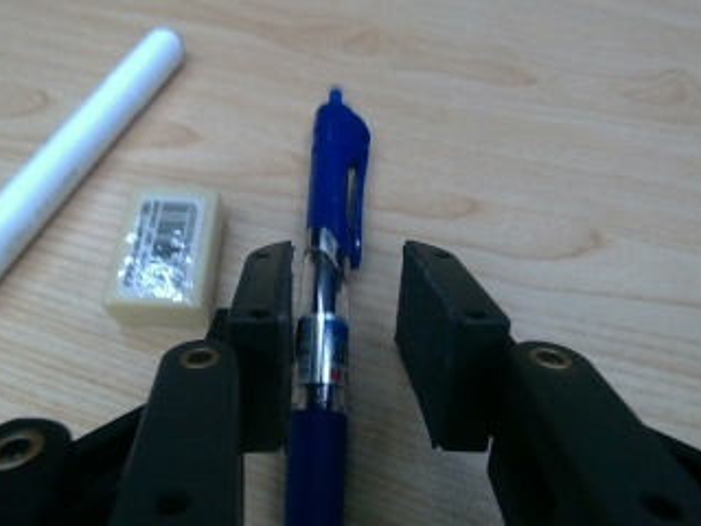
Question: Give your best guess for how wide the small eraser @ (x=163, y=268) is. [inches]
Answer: It's about 0.9 in across.

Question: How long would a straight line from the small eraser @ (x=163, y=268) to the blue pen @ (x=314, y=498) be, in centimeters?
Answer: About 5.7 cm apart.

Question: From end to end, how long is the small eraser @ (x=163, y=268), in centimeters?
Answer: I make the small eraser @ (x=163, y=268) about 3.3 cm.

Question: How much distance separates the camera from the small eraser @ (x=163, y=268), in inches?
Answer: Close to 4.2 in.

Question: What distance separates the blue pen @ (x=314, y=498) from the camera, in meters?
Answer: Roughly 0.088 m.

